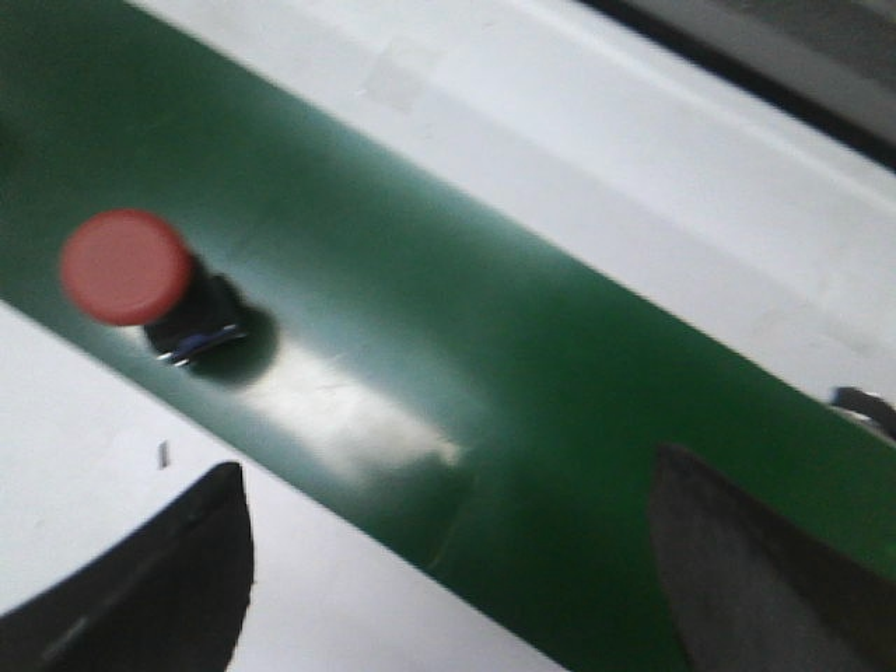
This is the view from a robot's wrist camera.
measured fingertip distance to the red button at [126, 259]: 10.7 cm
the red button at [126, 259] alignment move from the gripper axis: 8.1 cm to the left, then 2.5 cm up
